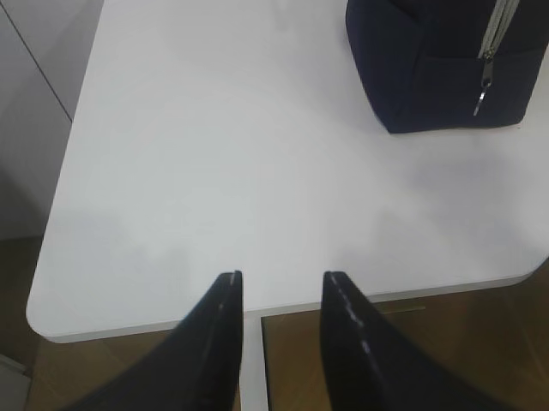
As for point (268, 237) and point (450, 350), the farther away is point (450, 350).
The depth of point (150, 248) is 36.9 centimetres.
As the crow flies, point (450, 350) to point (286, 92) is 85.3 centimetres.
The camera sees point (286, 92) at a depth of 48.3 centimetres.
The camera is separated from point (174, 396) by 6.3 centimetres.
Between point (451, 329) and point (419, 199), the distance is 82.0 centimetres.
